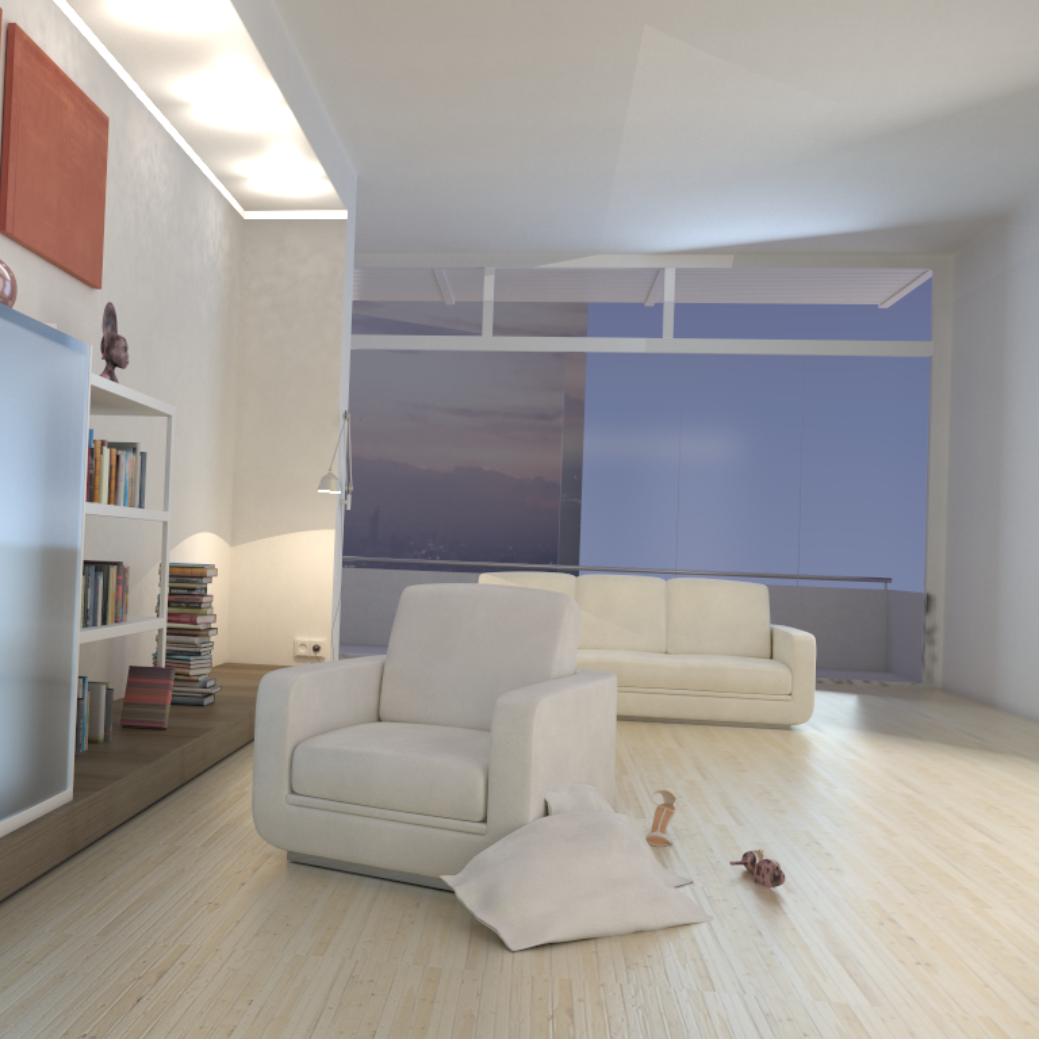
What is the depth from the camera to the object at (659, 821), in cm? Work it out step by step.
Edges: (664, 789), (657, 846)
Actual span across the view ≈ 19.9 cm
Span in the image = √((664 − 657)² + (846 − 789)²) = 57 px
Focal length ≈ 1200 px
Distance = focal length × actual span ÷ span in the image = 1200 × 19.9 ÷ 57 = 418.9 cm
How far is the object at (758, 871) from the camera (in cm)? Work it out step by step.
Edges: (743, 854), (782, 884)
Actual span across the view ≈ 15.2 cm
Span in the image = √((782 − 743)² + (884 − 854)²) = 49 px
Distance = focal length × actual span ÷ span in the image = 1200 × 15.2 ÷ 49 = 372.2 cm
